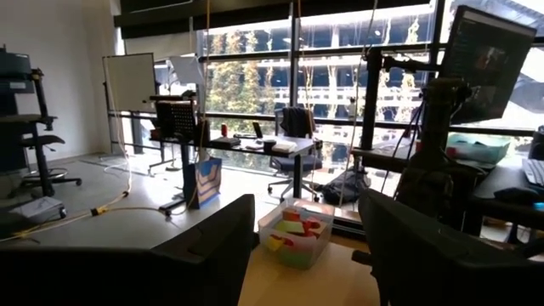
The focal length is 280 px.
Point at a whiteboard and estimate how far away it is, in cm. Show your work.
Position in the image: (129, 69)
Edge pixels: (128, 55), (131, 110)
Size in the image = sqrt((131 - 128)**2 + (110 - 55)**2) = 55 px
Physical size ~ 71.9 cm
Depth = focal length * physical size / size in the image = 280 * 71.9 / 55 = 366.0 cm
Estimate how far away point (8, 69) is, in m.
2.168
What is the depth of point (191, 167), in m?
3.086
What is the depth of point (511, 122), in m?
2.738
